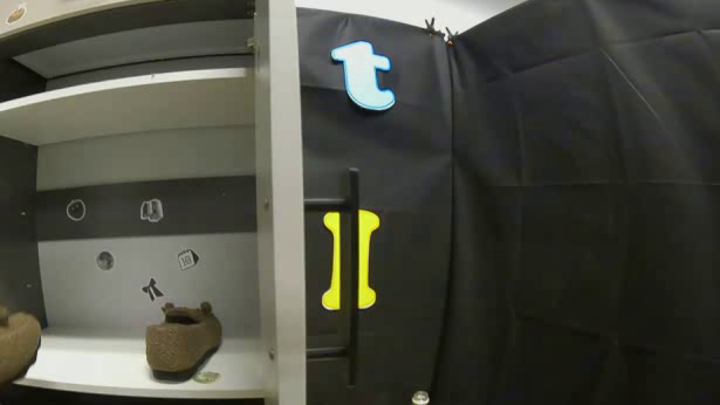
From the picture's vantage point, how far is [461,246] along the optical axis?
1.247 metres

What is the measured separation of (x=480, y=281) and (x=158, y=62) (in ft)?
3.697

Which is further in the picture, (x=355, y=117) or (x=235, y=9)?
(x=355, y=117)

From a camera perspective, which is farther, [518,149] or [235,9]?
[518,149]

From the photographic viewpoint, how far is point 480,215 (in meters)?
1.180

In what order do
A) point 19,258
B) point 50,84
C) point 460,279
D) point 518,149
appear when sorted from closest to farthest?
1. point 19,258
2. point 50,84
3. point 518,149
4. point 460,279

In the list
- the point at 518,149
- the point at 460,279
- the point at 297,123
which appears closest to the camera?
the point at 297,123

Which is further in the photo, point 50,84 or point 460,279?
point 460,279

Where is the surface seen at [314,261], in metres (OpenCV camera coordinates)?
(-0.134, 0.198, 1.087)

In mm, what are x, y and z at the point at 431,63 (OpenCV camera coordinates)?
(290, -599, 1323)

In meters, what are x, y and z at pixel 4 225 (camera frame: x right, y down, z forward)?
(-0.617, 0.013, 0.437)

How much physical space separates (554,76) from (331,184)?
2.482 feet

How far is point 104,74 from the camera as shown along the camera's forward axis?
0.606 metres

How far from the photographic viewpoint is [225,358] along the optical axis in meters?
0.497

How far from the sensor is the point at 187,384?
0.392 m

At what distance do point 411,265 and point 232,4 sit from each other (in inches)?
39.64

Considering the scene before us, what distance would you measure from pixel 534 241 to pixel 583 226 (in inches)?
7.12

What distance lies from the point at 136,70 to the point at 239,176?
0.343 meters

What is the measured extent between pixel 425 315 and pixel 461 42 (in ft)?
3.724

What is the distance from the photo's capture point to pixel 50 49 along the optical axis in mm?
443

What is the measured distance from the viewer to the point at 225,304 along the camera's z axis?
2.204ft

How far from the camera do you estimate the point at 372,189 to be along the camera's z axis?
118.1 centimetres

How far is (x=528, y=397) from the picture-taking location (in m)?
0.867
